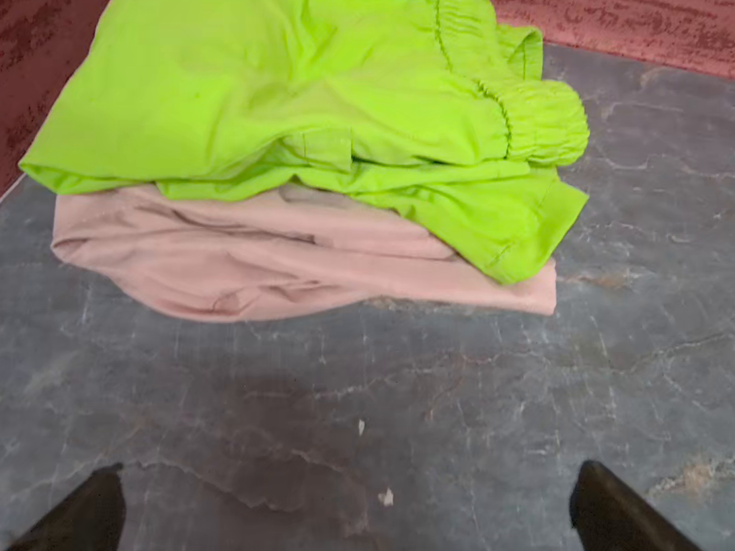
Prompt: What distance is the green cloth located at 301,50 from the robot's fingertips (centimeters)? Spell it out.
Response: twenty-six centimetres

